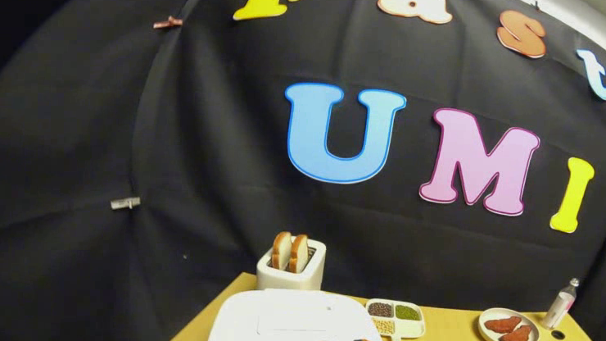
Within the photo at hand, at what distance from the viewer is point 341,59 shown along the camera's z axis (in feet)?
2.246

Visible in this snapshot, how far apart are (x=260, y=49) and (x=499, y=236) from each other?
3.184 feet

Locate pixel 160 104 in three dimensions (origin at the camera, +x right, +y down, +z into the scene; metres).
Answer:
(-0.479, -0.275, 0.764)

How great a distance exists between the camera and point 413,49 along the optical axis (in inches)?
24.92

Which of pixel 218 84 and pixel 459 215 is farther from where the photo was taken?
pixel 218 84

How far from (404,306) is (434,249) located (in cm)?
21.1

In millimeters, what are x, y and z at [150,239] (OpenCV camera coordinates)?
(-533, 230, 760)

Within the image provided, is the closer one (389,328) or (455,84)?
(389,328)

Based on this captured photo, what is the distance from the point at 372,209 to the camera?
0.686m

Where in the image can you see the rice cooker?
(273,336)

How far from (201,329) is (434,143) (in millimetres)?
778

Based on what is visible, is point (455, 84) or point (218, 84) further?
point (218, 84)

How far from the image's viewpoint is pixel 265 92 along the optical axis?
73.9 centimetres

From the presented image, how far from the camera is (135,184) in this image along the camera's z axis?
74.5cm

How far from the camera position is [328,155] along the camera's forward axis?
70.7 centimetres

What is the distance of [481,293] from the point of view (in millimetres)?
600

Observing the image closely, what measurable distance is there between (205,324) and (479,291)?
2.662 ft

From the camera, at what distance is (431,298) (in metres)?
0.644
